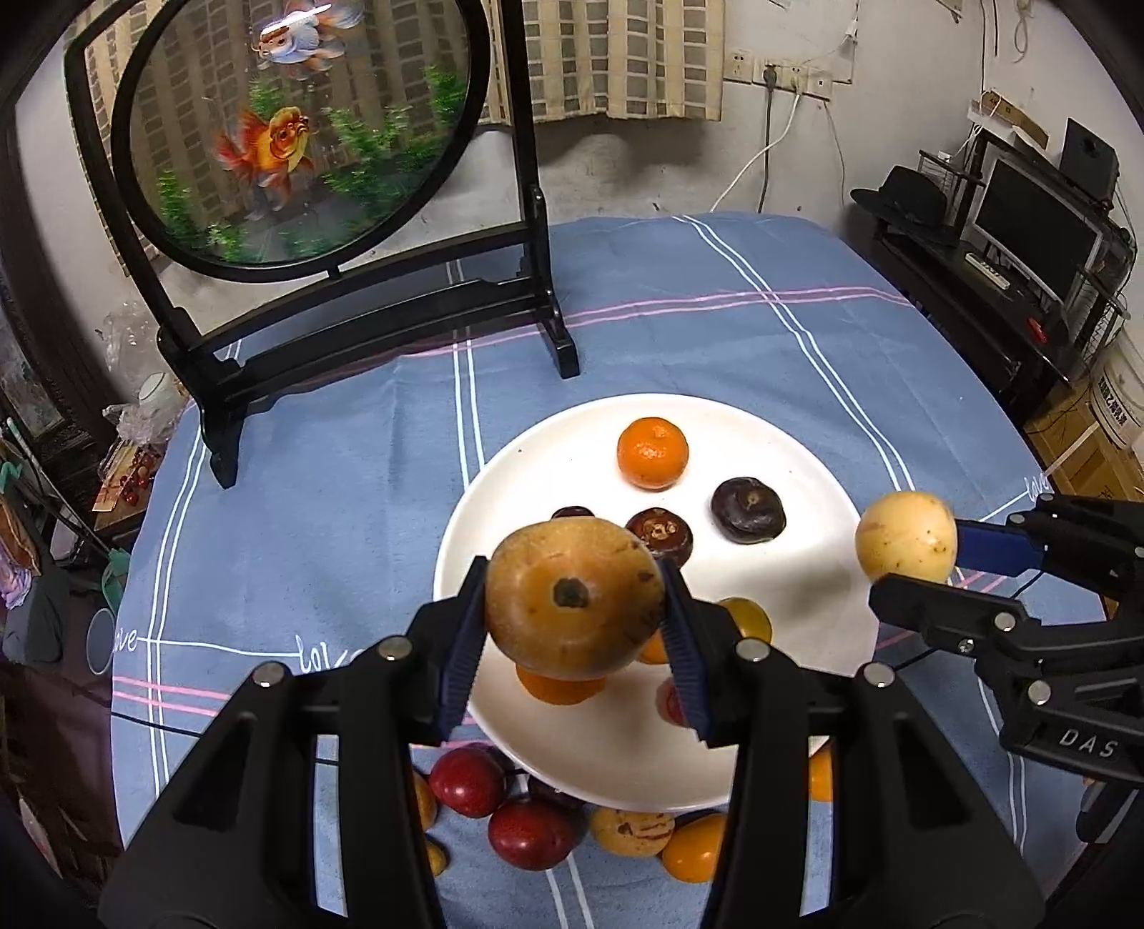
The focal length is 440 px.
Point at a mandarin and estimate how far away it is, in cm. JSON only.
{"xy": [653, 454], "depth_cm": 26.1}
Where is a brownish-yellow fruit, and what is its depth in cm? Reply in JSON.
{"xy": [573, 597], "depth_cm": 9.7}
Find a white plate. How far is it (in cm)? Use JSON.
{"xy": [809, 572], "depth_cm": 23.6}
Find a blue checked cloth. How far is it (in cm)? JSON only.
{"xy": [322, 458], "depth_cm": 31.8}
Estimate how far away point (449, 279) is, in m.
0.465
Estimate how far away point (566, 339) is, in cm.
35.6
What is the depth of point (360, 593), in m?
0.249
